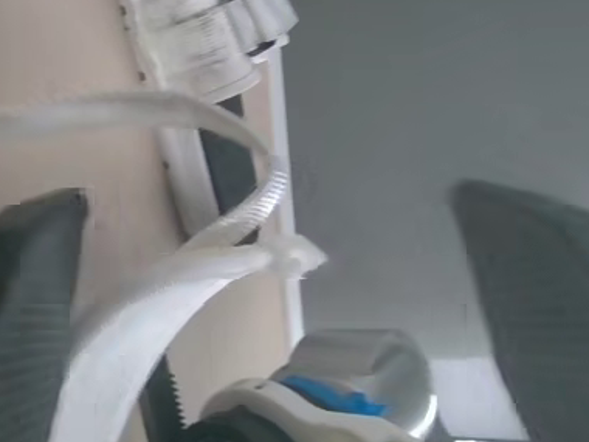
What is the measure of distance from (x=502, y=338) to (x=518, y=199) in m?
0.020

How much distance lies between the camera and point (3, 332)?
0.063 meters

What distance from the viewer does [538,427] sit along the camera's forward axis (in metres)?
0.083

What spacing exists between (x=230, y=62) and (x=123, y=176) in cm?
7.5

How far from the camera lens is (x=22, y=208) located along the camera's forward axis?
8.4 centimetres

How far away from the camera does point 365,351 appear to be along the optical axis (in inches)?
10.43

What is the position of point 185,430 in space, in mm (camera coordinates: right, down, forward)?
(-38, 71, 210)

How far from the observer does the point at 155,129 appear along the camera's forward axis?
31.7 centimetres

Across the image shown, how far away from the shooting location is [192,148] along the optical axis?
1.058 ft

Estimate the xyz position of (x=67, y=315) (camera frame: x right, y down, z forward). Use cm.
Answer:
(-3.2, 1.4, 8.5)

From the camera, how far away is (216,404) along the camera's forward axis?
0.226m

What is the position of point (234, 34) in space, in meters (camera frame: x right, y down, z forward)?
(-0.027, -0.085, 0.273)

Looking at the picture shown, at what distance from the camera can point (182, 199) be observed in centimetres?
33.8

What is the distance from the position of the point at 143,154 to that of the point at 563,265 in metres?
0.260

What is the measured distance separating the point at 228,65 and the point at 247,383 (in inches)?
5.67

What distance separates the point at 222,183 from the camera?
1.144 ft
